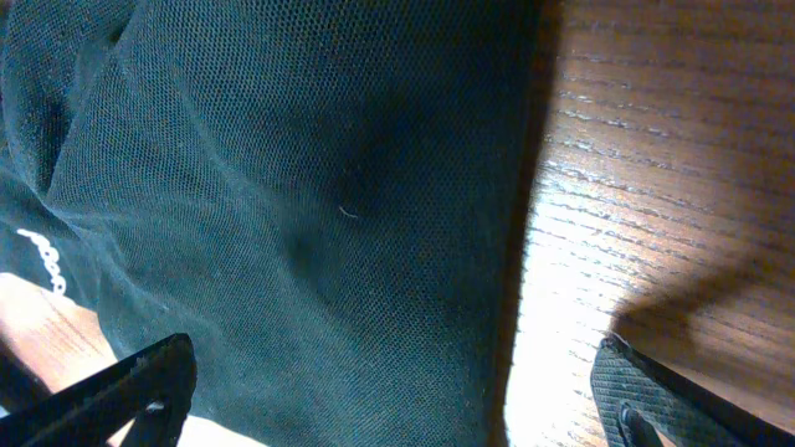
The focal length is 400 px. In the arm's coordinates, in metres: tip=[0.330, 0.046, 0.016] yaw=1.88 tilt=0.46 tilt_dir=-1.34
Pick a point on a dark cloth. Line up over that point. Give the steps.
Dark cloth: pixel (261, 159)
Spot straight below the gripper: (414, 338)
Error right in the image ≈ -0.037 m
Error up in the image ≈ 0.045 m
Image right, in the arm's axes = (cos(yaw), sin(yaw)) = (cos(1.88), sin(1.88)) = (-0.304, 0.953)
Image up, in the arm's axes = (-sin(yaw), cos(yaw)) = (-0.953, -0.304)
Move = error right × image right + error up × image up = -0.037 × (-0.304, 0.953) + 0.045 × (-0.953, -0.304) = (-0.032, -0.049) m
Target = tip + move = (0.330, 0.046) + (-0.032, -0.049) = (0.298, -0.003) m
Length of the move = √((-0.032)² + (-0.049)²) = 0.059 m
Lined up already (within 0.02 m)? 0.059 ≥ 0.02, so no
